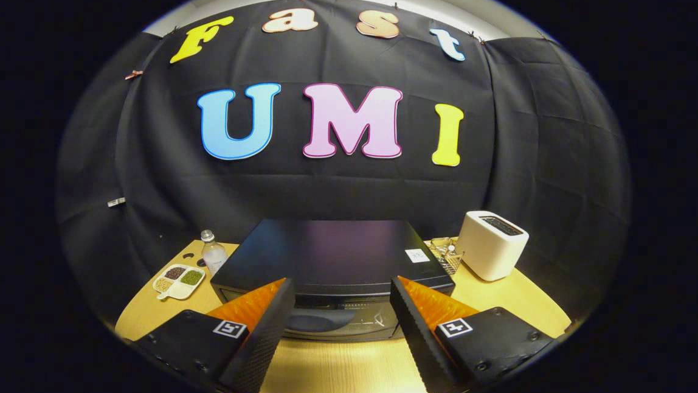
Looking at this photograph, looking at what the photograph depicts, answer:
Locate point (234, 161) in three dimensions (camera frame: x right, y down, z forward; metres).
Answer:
(-0.399, -0.143, 0.606)

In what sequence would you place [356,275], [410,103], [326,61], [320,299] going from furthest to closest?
[410,103] → [326,61] → [356,275] → [320,299]

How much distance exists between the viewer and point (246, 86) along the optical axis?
532mm

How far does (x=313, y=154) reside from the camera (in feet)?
2.161

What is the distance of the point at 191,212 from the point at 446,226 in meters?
1.105

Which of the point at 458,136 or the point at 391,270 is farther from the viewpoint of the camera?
the point at 458,136

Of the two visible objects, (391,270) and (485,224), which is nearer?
(391,270)

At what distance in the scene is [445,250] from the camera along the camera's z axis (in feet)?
1.583

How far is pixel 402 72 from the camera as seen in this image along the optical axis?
2.065ft

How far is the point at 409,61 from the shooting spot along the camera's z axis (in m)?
0.618

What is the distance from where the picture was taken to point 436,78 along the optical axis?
2.160ft

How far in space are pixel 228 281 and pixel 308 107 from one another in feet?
2.051

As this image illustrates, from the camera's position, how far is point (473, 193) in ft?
2.771

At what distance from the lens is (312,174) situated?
677mm

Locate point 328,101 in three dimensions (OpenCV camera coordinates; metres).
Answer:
(-0.069, -0.375, 0.614)

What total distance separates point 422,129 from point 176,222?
3.580ft

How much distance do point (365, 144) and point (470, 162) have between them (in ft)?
1.723

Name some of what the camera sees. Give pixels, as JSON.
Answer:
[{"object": "wooden table", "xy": [336, 369]}]
